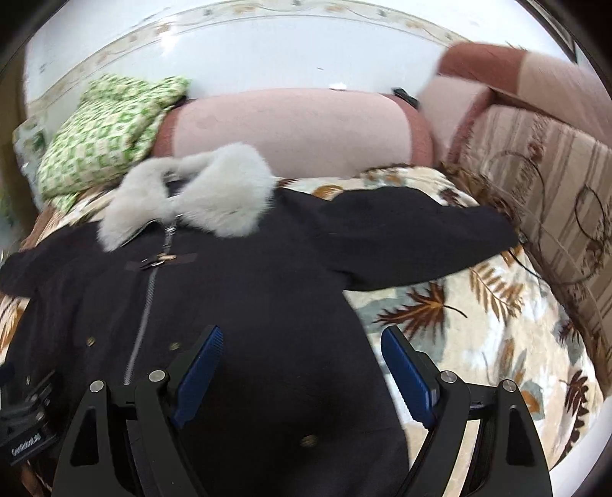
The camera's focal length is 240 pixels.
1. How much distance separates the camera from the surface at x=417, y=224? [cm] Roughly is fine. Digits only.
29
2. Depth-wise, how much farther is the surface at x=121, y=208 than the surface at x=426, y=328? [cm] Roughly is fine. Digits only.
8
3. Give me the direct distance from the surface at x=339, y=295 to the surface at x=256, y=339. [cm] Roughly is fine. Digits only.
10
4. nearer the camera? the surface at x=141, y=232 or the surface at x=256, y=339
surface at x=256, y=339
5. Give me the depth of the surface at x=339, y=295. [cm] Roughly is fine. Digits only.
24
